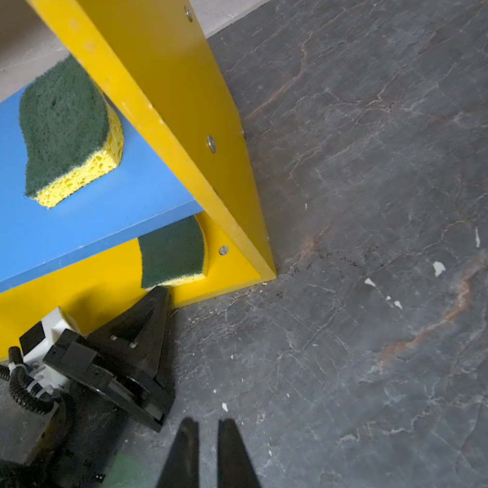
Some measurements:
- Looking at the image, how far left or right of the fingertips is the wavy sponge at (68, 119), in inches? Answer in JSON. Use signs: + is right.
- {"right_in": -3.5}
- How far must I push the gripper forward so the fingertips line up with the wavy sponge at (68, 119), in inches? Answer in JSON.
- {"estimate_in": 6.7}
